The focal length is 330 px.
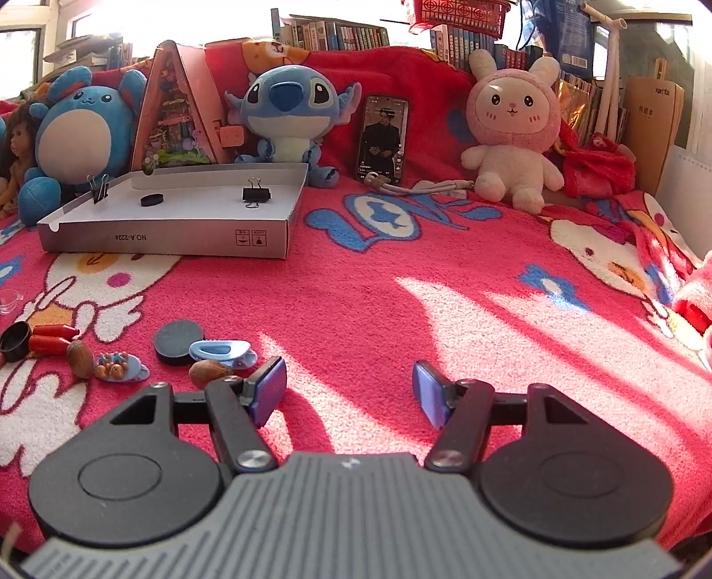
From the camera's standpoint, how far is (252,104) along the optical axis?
0.422 m

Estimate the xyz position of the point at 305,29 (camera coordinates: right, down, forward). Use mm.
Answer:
(-91, -494, 503)

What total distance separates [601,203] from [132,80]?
826mm

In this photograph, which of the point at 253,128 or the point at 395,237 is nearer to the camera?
the point at 395,237

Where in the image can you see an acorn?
(209, 372)

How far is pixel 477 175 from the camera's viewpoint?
533 mm

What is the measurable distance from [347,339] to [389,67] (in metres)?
0.519

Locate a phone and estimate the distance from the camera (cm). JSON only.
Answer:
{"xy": [382, 136], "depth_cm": 52.1}

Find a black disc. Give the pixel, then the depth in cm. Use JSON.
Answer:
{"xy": [178, 343], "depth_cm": 17.7}

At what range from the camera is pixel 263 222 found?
0.261 meters

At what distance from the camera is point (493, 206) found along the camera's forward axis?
0.440 m

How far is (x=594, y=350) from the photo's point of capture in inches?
7.79

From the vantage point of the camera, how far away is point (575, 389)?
0.167 metres

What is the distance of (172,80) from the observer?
386 mm

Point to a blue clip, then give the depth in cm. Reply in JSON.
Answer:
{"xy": [220, 350], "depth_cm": 17.4}

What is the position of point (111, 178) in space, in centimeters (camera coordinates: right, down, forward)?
(-40.6, -17.7, 43.2)

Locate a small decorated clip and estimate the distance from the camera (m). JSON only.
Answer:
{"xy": [118, 368], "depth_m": 0.146}

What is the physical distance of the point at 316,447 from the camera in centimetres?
13.7

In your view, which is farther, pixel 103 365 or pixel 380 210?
pixel 380 210

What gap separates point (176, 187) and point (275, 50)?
11.76 inches

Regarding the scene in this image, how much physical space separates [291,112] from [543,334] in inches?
16.21
